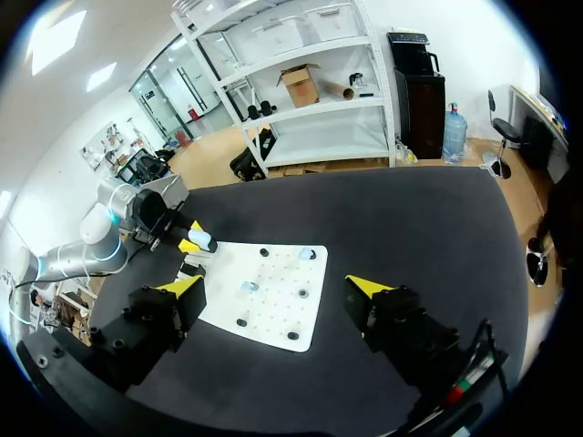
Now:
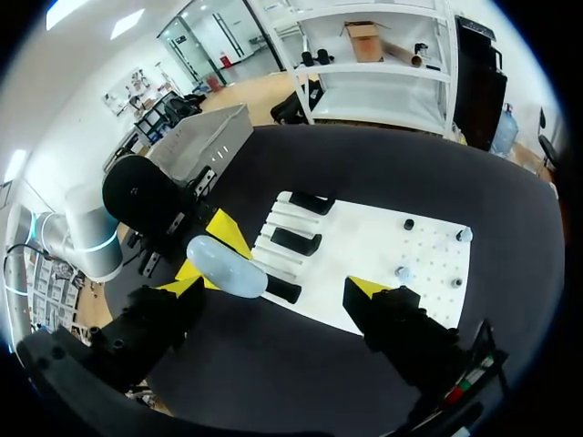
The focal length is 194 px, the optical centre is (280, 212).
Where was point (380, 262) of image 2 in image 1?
[244, 282]
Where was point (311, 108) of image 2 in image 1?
[264, 158]
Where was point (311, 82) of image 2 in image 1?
[264, 131]
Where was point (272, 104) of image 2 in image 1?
[232, 157]
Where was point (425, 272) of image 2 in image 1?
[278, 287]
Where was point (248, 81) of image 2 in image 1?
[212, 134]
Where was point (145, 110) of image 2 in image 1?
[119, 166]
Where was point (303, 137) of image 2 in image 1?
[217, 197]
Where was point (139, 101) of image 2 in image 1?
[114, 156]
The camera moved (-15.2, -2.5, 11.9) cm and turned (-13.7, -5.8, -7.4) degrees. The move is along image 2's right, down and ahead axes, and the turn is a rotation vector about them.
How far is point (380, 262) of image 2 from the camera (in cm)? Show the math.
Match in image 1: (244, 282)
Lens distortion: too large to triangulate
Estimated depth ≈ 19.9 cm
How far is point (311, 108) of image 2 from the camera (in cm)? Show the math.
Match in image 1: (264, 158)
Lens distortion: too large to triangulate
Estimated depth ≈ 147.9 cm
